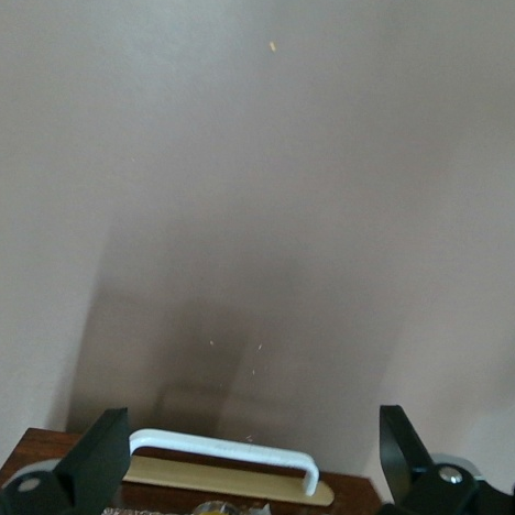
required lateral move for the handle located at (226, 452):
left
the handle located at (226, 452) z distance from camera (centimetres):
34.3
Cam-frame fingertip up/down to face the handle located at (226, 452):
down
